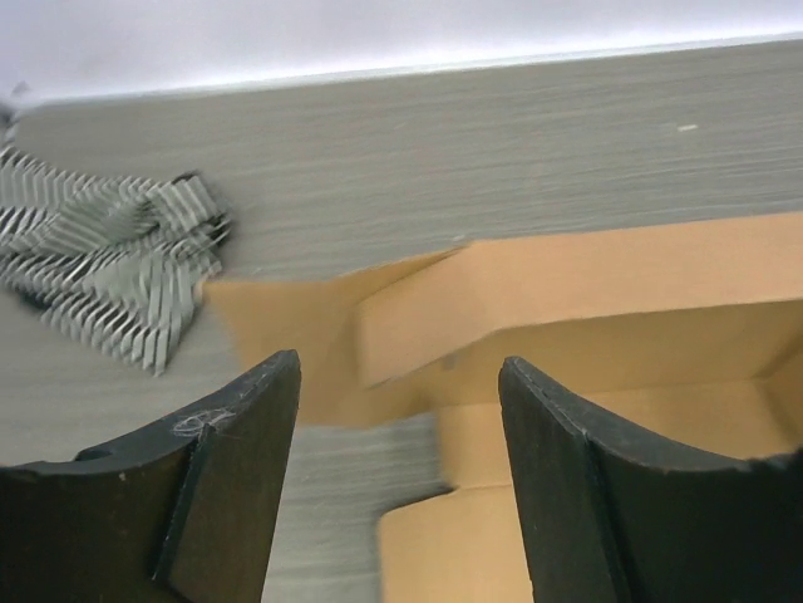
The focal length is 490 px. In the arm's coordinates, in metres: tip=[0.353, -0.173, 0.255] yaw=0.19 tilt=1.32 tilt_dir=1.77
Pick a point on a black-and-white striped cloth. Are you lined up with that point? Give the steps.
Black-and-white striped cloth: pixel (109, 256)
Spot straight below the gripper: (410, 464)
Offset right in the picture ≈ -0.265 m
Offset up in the picture ≈ 0.172 m
Picture right, in the arm's axes = (cos(yaw), sin(yaw)) = (cos(0.19), sin(0.19)) = (0.982, 0.189)
Picture up, in the arm's axes = (-sin(yaw), cos(yaw)) = (-0.189, 0.982)
Move = offset right × picture right + offset up × picture up = -0.265 × (0.982, 0.189) + 0.172 × (-0.189, 0.982) = (-0.293, 0.119) m
Target = tip + move = (0.353, -0.173) + (-0.293, 0.119) = (0.060, -0.054) m
Length of the move = √((-0.293)² + 0.119²) = 0.316 m
Lined up (within 0.02 m)? 0.316 ≥ 0.02, so no
